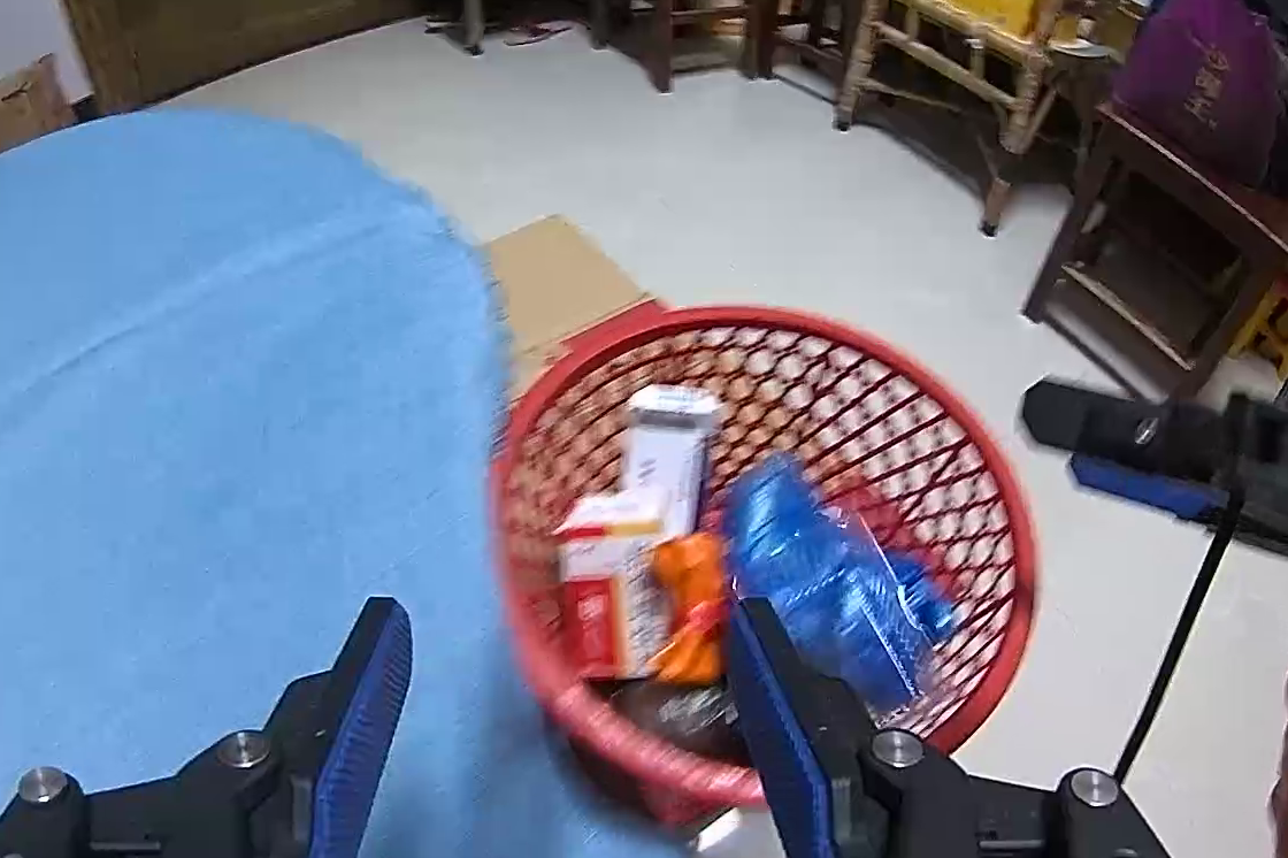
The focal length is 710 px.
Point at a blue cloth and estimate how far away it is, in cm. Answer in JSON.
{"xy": [106, 358], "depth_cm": 27.8}
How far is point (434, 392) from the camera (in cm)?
25.3
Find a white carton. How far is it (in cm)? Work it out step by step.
Position in the image: (664, 450)
Edges: (624, 450), (707, 469)
Span in pixels = √((707 − 624)² + (469 − 450)²) = 85 px
Actual span ≈ 4.1 cm
Distance from the camera = focal length × actual span / span in pixels = 710 × 4.1 / 85 = 34.2 cm
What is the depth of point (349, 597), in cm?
20.2
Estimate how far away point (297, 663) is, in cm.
18.9
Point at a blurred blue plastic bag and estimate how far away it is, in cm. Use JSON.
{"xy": [830, 576], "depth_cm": 27.4}
